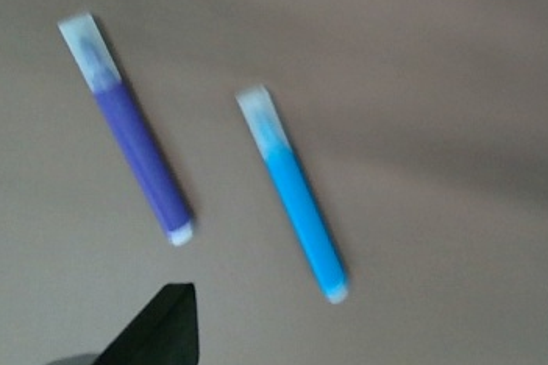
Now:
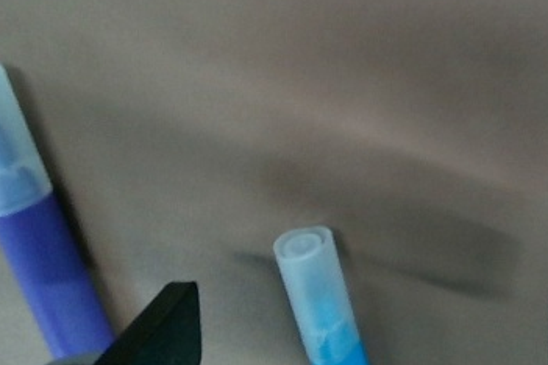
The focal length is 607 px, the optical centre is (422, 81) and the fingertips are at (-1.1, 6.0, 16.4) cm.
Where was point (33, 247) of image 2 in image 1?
[115, 109]
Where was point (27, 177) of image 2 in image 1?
[109, 73]
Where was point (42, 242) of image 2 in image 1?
[120, 106]
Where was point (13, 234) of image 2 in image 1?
[104, 102]
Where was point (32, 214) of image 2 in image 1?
[113, 92]
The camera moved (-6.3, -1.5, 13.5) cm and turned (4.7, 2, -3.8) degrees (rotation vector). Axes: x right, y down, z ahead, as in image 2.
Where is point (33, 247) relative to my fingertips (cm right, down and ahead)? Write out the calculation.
In image 1: (115, 109)
Lens distortion: small
Without the rotation = (115, 109) rotated by (-4.7, -2, 3.8) degrees = (83, 138)
Shift in y = 138 - 247 = -109 px
Pixels from centre = 138 - 81 = 57 px
Depth = (focal length · move down - pixels from centre · move ahead) / shift = (607 · (-1.5) - 57 · 13.5) / (-109) = (-910.5 - 769.5) / (-109) = -1680 / (-109) = 15.4 cm
Right of the camera ≈ -10.0 cm
Down from the camera ≈ 4.3 cm
From the fingertips = (right, down, depth) - fingertips = (-10.0, 4.3, 15.4) - (-1.1, 6.0, 16.4) = (-8.9, -1.7, -1.0) cm
Would the fingertips close on that exact spot? no
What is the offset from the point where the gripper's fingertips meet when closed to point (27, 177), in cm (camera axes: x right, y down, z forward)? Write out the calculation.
In image 1: (109, 73)
Lens distortion: small
Without the rotation = (109, 73) rotated by (-4.7, -2, 3.8) degrees = (81, 101)
Shift in y = 101 - 177 = -76 px
Pixels from centre = 101 - 81 = 20 px
Depth = (focal length · move down - pixels from centre · move ahead) / shift = (607 · (-1.5) - 20 · 13.5) / (-76) = (-910.5 - 270) / (-76) = -1180.5 / (-76) = 15.5 cm
Right of the camera = (x - centre x) · depth / focal length = (27 - 422) · 15.5 / 607 = -10.1 cm
Down from the camera = (y - centre y) · depth / focal length = (177 - 81) · 15.5 / 607 = 2.5 cm
From the fingertips = (right, down, depth) - fingertips = (-10.1, 2.5, 15.5) - (-1.1, 6.0, 16.4) = (-9.0, -3.5, -0.9) cm
Would the fingertips close on that exact spot? no
